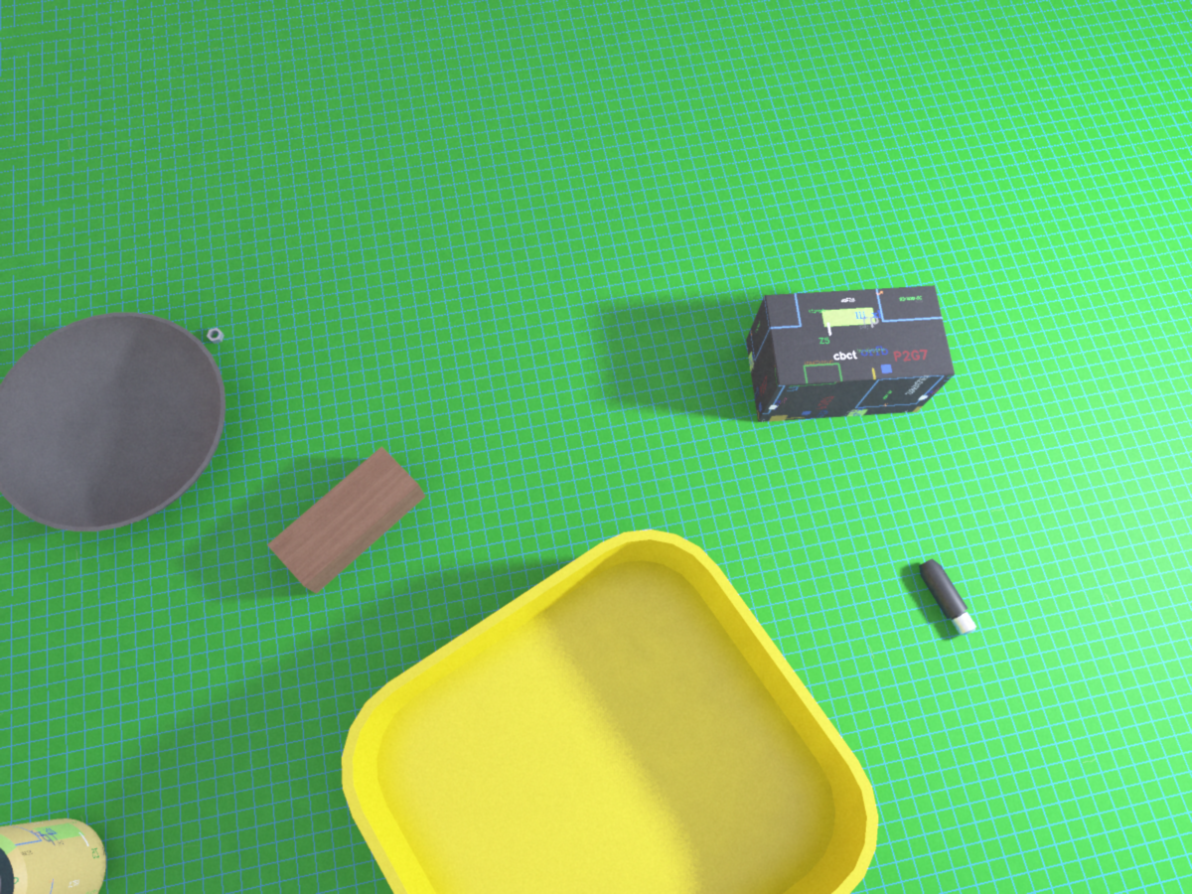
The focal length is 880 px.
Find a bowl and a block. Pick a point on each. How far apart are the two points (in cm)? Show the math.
Bowl: pixel (108, 421), depth ≈ 62.7 cm
Block: pixel (347, 521), depth ≈ 58.2 cm
Gap in the image plane ≈ 19.5 cm
Depth gap = 62.7 − 58.2 = 4.5 cm
Distance = √(gap in the image plane² + depth gap²) = √(19.5² + 4.5²) = 20.0 cm
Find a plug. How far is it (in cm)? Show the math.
Position in the image: (947, 596)
Edge pixels: (925, 562), (969, 632)
Span in pixels = √((969 − 925)² + (632 − 562)²) = 83 px
Actual span ≈ 5.3 cm
Distance = focal length × actual span ÷ span in pixels = 880 × 5.3 ÷ 83 = 56.2 cm
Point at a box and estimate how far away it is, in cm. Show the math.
Position in the image: (847, 353)
Edge pixels: (749, 359), (947, 346)
Span in pixels = √((947 − 749)² + (359 − 346)²) = 198 px
Actual span ≈ 13.2 cm
Distance = focal length × actual span ÷ span in pixels = 880 × 13.2 ÷ 198 = 58.7 cm
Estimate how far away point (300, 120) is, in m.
0.720
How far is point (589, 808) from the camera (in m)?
0.552
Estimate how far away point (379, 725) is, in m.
0.543
